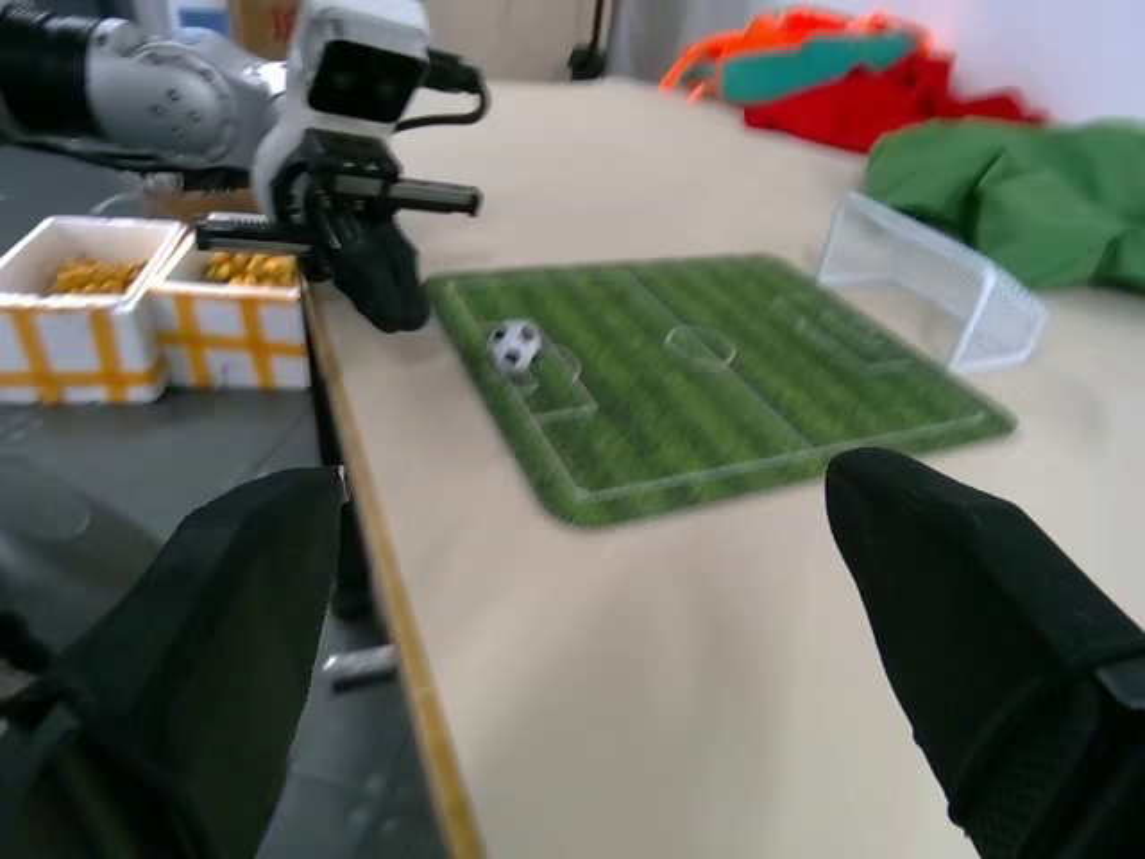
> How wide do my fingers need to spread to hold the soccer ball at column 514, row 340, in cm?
2.3 centimetres.
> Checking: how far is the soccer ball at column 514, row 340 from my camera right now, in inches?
12.2 inches.
